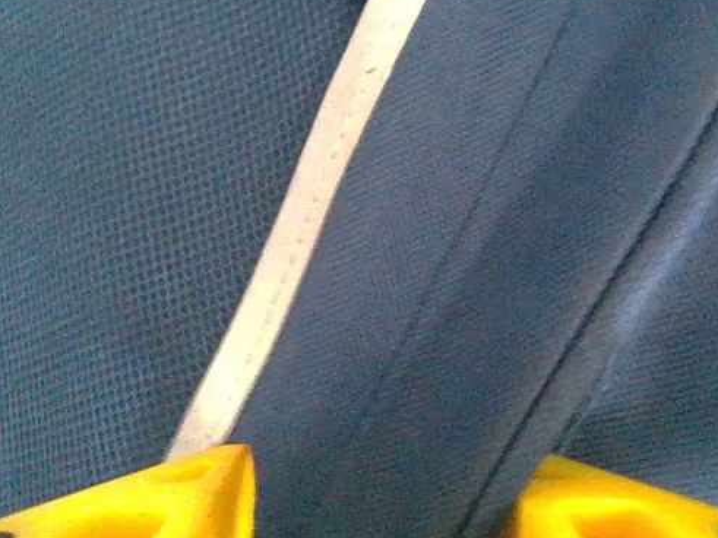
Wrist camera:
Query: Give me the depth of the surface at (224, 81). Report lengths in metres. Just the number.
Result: 0.101
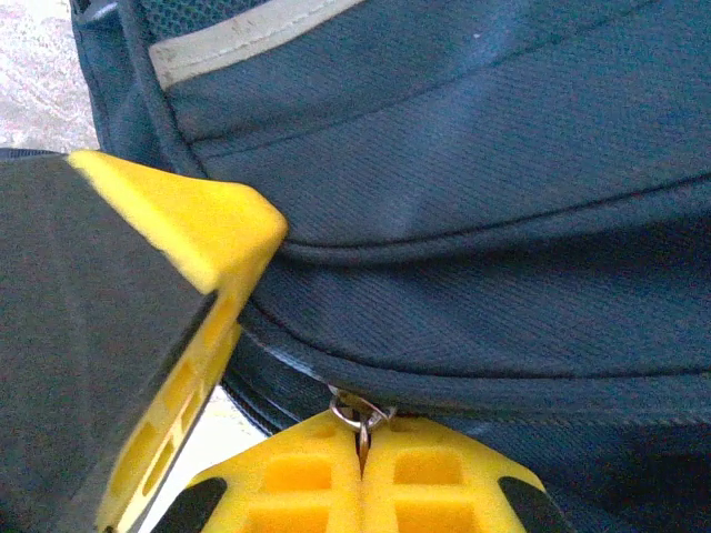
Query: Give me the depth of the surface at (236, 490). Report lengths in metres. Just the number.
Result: 0.061
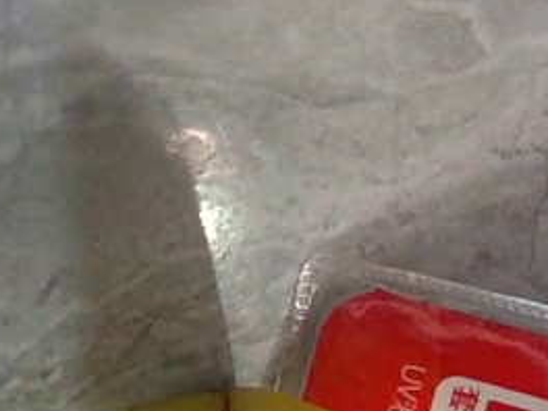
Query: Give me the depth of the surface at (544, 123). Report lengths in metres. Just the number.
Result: 0.104
